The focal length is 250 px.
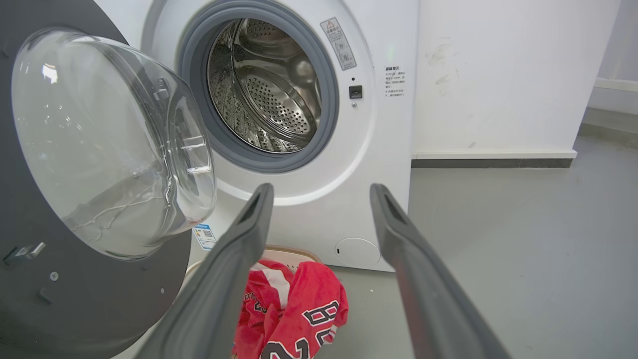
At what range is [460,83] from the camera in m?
0.896

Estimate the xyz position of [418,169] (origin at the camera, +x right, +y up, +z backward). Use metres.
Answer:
(0.456, 0.033, -1.096)

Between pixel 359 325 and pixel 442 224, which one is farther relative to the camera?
pixel 442 224

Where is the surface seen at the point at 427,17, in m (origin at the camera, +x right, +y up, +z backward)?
(0.370, 0.531, -0.800)

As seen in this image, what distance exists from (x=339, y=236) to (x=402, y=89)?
36.4 centimetres

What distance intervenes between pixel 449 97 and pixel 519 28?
0.945 feet

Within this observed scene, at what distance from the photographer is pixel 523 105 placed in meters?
0.878

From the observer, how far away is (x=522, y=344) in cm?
47.3

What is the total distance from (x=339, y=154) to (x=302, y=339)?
1.081 feet

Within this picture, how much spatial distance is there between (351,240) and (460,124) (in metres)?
0.714

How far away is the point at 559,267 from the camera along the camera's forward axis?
0.598 metres

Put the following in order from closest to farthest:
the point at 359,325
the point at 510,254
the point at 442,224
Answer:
1. the point at 359,325
2. the point at 510,254
3. the point at 442,224

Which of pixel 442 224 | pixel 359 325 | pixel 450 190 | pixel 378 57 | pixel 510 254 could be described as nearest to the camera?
pixel 378 57

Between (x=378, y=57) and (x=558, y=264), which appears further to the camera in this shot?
(x=558, y=264)

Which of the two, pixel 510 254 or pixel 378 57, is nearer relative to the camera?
pixel 378 57

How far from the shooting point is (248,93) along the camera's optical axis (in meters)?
0.883

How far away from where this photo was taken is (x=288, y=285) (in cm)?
56.6

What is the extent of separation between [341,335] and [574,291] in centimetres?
55.8

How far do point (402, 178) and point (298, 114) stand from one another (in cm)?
51.8

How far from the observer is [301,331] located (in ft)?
1.235

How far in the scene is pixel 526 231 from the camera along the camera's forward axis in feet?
2.345

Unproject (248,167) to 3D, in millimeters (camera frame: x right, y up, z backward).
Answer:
(-161, 22, -579)

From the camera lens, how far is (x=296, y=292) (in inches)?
16.95
